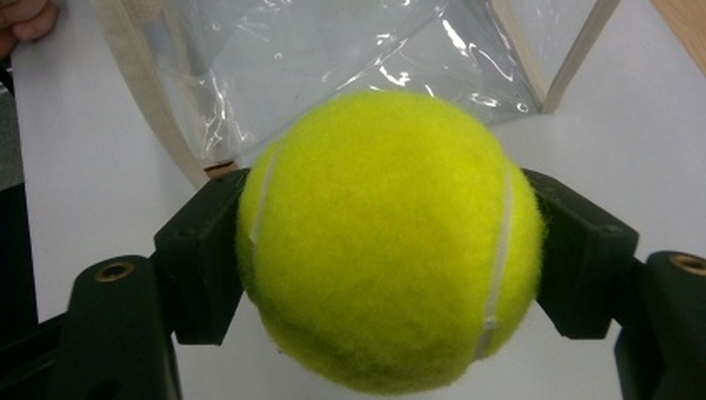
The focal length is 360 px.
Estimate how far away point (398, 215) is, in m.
0.07
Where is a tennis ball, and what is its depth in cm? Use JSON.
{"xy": [388, 240], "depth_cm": 6.6}
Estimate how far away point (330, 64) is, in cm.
27.9
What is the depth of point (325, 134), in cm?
7.8
